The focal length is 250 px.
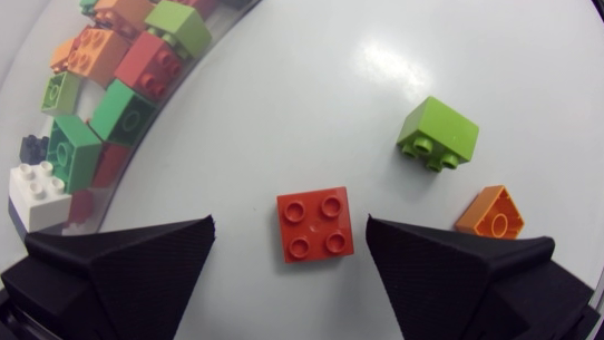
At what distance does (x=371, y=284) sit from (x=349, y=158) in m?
0.070

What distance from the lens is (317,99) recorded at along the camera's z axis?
0.136 metres

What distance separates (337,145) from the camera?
13.3 centimetres

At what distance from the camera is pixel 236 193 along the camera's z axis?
0.132 metres

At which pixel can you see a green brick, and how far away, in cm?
[439, 134], 10.0 cm

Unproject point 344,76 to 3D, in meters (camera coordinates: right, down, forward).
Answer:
(0.025, -0.054, 0.137)

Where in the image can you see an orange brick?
[489, 213]

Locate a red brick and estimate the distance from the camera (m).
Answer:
(317,224), 0.110 m

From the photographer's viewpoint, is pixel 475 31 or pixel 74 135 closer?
pixel 74 135

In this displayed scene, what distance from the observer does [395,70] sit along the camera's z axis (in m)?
0.136

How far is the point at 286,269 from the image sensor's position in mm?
127

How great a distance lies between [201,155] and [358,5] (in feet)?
0.465

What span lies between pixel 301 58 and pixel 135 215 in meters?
0.142

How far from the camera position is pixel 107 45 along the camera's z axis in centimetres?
7.2

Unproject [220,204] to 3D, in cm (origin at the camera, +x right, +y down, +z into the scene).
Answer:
(-4.4, 1.9, 13.2)

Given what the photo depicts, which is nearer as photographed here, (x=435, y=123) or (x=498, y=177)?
(x=435, y=123)

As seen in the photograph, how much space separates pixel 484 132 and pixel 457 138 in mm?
56

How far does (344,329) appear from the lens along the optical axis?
0.122 m

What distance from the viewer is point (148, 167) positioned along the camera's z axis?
13.6 cm
